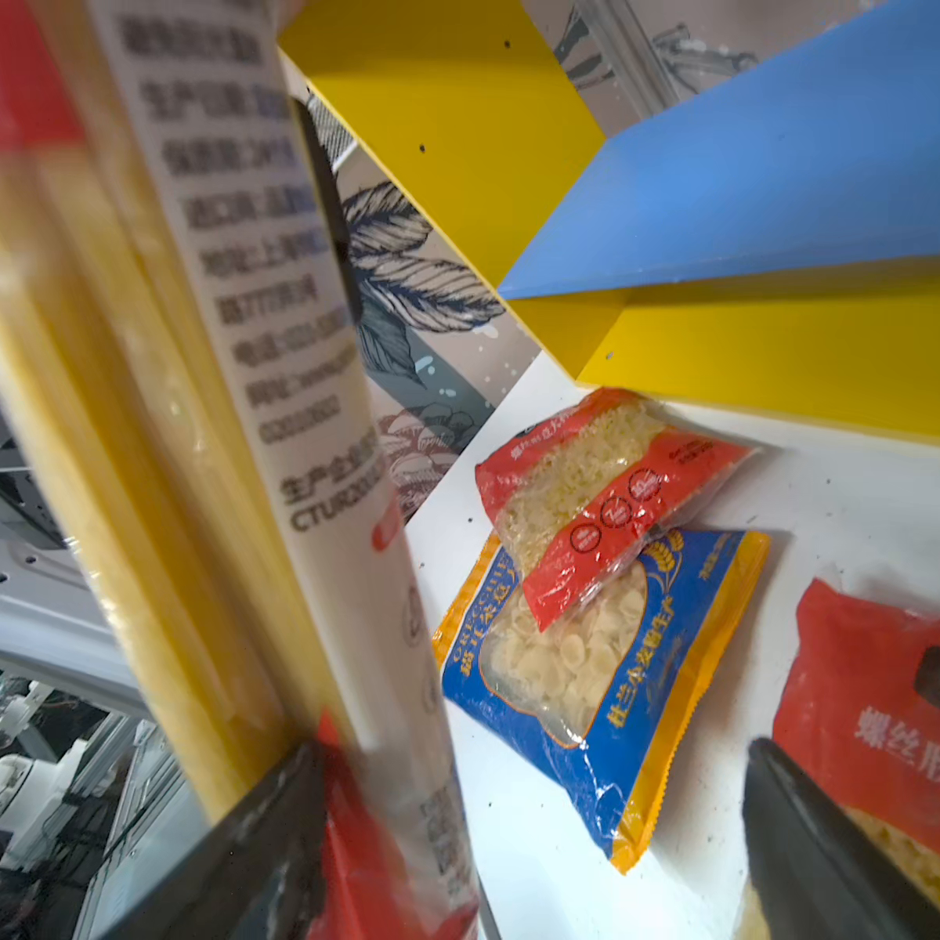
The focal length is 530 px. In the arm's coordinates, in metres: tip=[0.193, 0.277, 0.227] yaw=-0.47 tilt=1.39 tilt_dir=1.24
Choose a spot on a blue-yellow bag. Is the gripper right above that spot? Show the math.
Blue-yellow bag: at (587, 690)
Spot straight below the gripper: below the image
Offset right in the image ≈ -0.096 m
Offset up in the image ≈ 0.119 m
Image right, in the arm's axes = (cos(yaw), sin(yaw)) = (cos(-0.47), sin(-0.47)) = (0.892, -0.453)
Image up, in the arm's axes = (-sin(yaw), cos(yaw)) = (0.453, 0.892)
Move = offset right × image right + offset up × image up = -0.096 × (0.892, -0.453) + 0.119 × (0.453, 0.892) = (-0.032, 0.150) m
Target = tip + move = (0.193, 0.277) + (-0.032, 0.150) = (0.161, 0.427) m
Length of the move = √((-0.032)² + 0.150²) = 0.153 m
Lined up (within 0.02 m)? 0.153 ≥ 0.02, so no
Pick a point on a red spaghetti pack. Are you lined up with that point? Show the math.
Red spaghetti pack: at (602, 475)
Spot straight below the gripper: below the image
Offset right in the image ≈ -0.058 m
Offset up in the image ≈ 0.255 m
Image right, in the arm's axes = (cos(yaw), sin(yaw)) = (cos(-0.47), sin(-0.47)) = (0.892, -0.453)
Image up, in the arm's axes = (-sin(yaw), cos(yaw)) = (0.453, 0.892)
Move = offset right × image right + offset up × image up = -0.058 × (0.892, -0.453) + 0.255 × (0.453, 0.892) = (0.064, 0.254) m
Target = tip + move = (0.193, 0.277) + (0.064, 0.254) = (0.257, 0.531) m
Length of the move = √(0.064² + 0.254²) = 0.262 m
Lined up (within 0.02 m)? 0.262 ≥ 0.02, so no
